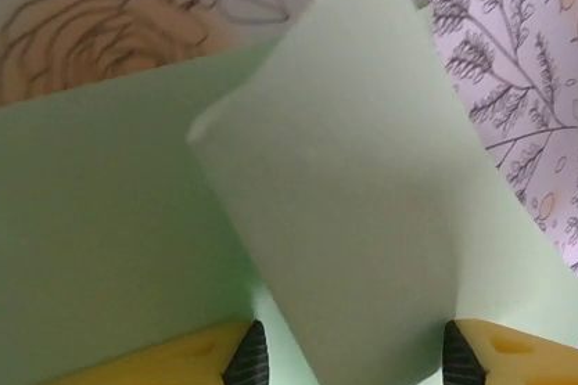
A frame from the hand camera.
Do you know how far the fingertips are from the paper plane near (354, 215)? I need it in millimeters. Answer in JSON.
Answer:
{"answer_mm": 22}
